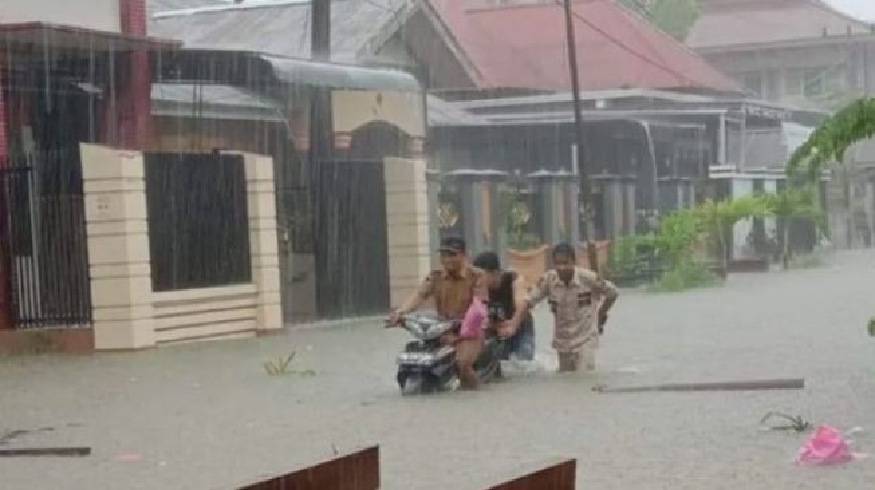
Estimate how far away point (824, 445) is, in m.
9.383
